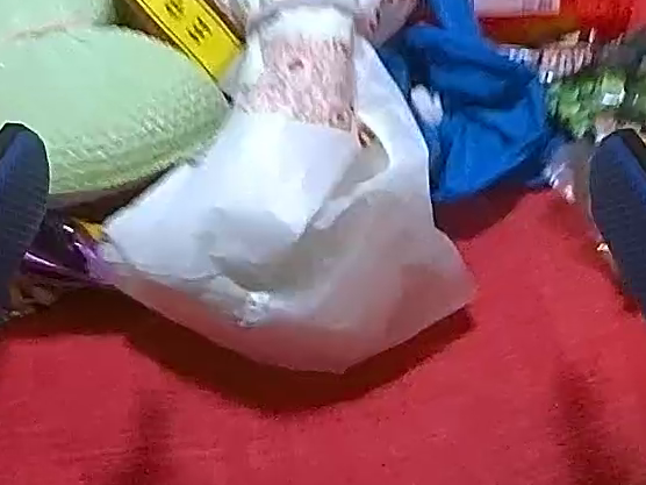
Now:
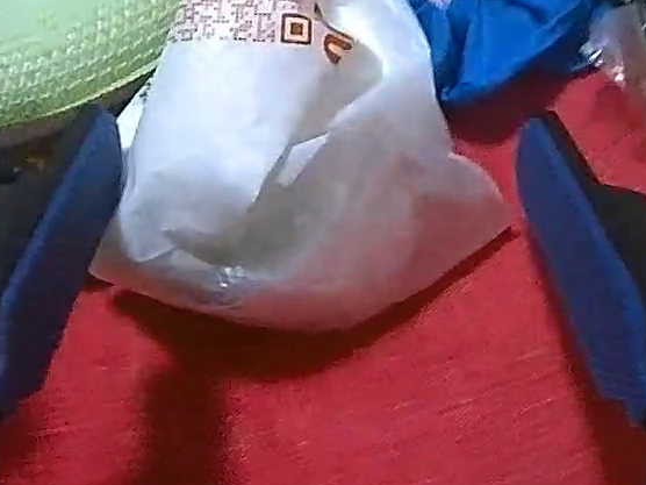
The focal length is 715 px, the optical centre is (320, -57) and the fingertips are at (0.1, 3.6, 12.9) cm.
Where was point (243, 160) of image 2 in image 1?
[292, 206]
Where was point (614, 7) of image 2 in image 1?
[567, 141]
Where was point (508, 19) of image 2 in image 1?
[484, 140]
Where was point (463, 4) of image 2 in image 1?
[448, 124]
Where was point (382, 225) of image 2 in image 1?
[381, 281]
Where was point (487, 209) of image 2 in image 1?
[456, 285]
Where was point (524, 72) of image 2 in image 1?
[494, 184]
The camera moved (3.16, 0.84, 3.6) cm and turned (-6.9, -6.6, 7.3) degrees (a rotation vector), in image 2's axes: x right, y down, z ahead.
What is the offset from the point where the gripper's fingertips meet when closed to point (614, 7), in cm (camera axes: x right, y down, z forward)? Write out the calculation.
In image 1: (567, 141)
Lens distortion: too large to triangulate
Depth ~ 14.2 cm
Right of the camera ~ 6.2 cm
Down from the camera ~ 1.4 cm
From the fingertips = (right, down, depth) - fingertips = (6.2, 1.4, 14.2) - (0.1, 3.6, 12.9) = (6.1, -2.2, 1.3) cm
Would the fingertips close on that exact spot? no
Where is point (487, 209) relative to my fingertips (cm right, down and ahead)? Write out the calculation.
In image 1: (456, 285)
Lens distortion: too large to triangulate
Depth ~ 12.3 cm
Right of the camera ~ 3.1 cm
Down from the camera ~ 4.9 cm
From the fingertips = (right, down, depth) - fingertips = (3.1, 4.9, 12.3) - (0.1, 3.6, 12.9) = (3.0, 1.3, -0.6) cm
Would the fingertips close on that exact spot? maybe
